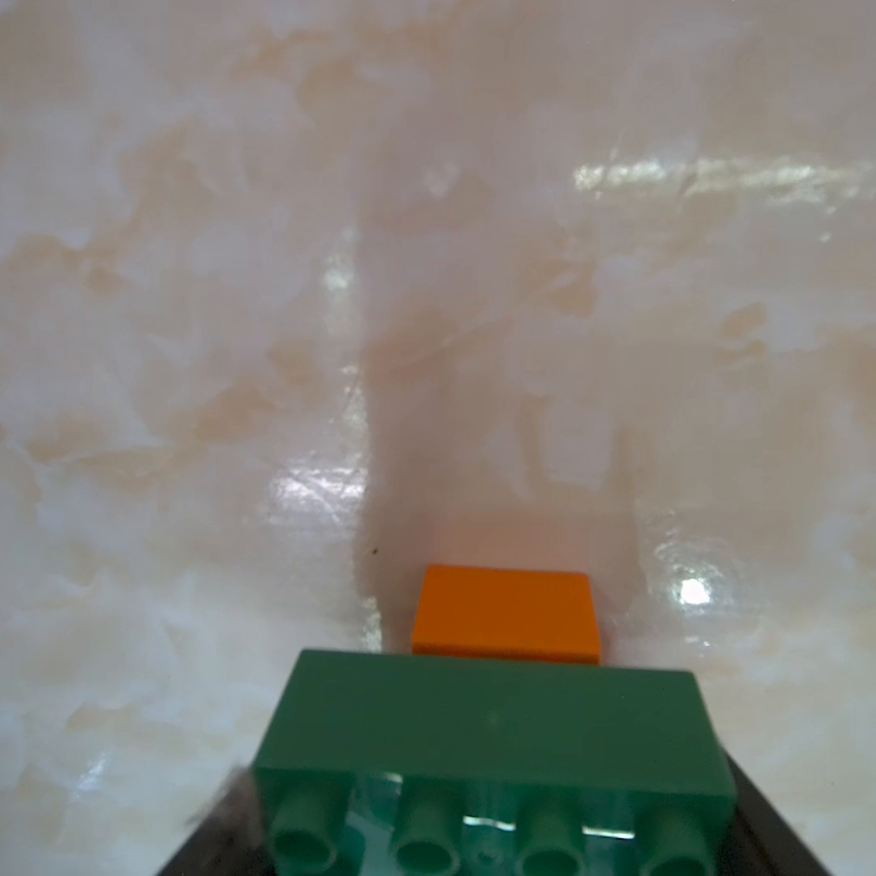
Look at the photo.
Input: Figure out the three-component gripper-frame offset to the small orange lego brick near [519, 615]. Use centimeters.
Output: 0.6cm to the right, 2.5cm up, 0.8cm forward.
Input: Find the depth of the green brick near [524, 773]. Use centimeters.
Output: 6.7cm.
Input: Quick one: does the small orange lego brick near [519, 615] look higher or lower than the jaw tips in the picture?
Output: Higher.
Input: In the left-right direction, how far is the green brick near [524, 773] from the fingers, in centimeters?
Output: 0.5cm to the right.
